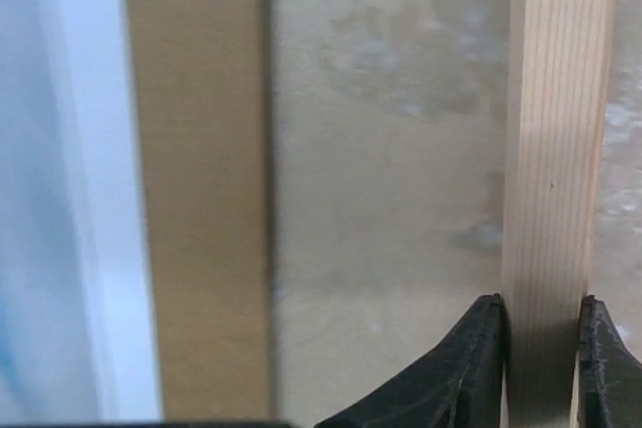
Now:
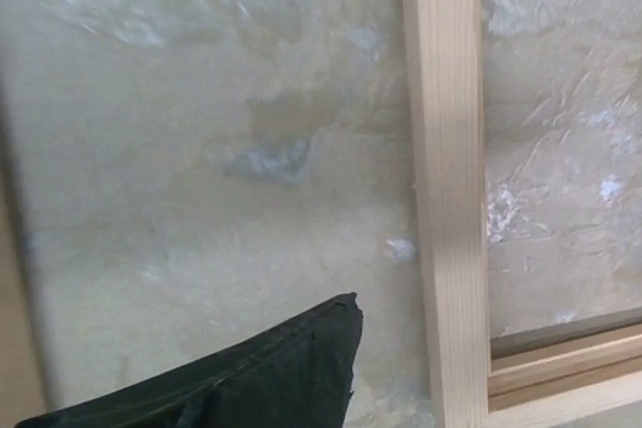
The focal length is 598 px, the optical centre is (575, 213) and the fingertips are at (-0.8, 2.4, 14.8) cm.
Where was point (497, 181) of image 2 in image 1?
out of view
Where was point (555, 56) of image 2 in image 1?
out of view
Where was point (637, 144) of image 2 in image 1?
out of view
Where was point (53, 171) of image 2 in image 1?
[306, 229]
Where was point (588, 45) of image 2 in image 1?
out of view
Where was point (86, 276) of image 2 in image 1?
[319, 328]
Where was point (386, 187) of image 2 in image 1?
[612, 271]
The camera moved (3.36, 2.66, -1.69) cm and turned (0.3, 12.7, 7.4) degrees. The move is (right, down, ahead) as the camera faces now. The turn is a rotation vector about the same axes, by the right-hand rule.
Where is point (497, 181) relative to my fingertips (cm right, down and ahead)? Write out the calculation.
Match in image 1: out of view, so can't triangulate
Depth ~ 20.2 cm
Right of the camera = (x - centre x) * depth / focal length = (497 - 575) * 20.2 / 598 = -2.6 cm
Down from the camera = (y - centre y) * depth / focal length = (181 - 213) * 20.2 / 598 = -1.1 cm
From the fingertips = (right, down, depth) - fingertips = (-2.6, -1.1, 20.2) - (-0.8, 2.4, 14.8) = (-1.8, -3.5, 5.4) cm
Between the fingers? no
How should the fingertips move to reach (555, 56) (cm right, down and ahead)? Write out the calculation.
Match in image 1: out of view, so can't triangulate
Depth ~ 19.4 cm
Right of the camera = (x - centre x) * depth / focal length = (555 - 575) * 19.4 / 598 = -0.6 cm
Down from the camera = (y - centre y) * depth / focal length = (56 - 213) * 19.4 / 598 = -5.1 cm
From the fingertips = (right, down, depth) - fingertips = (-0.6, -5.1, 19.4) - (-0.8, 2.4, 14.8) = (0.2, -7.5, 4.6) cm
Between the fingers? no
